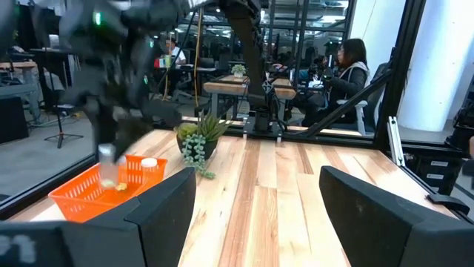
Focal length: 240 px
To bring the tool in line with the pale pill bottle at (107,167), nudge it left.
To bring the tool in line with the white cap at (149,162), nudge it left.
To bring the tool in line with the orange basket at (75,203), nudge it left.
To line up on the orange basket, the camera view shows the gripper should go down.
The gripper's remaining advance to be level with the pale pill bottle at (107,167) is 23.7 cm.
The white cap at (149,162) sits 41.9 cm from the camera.
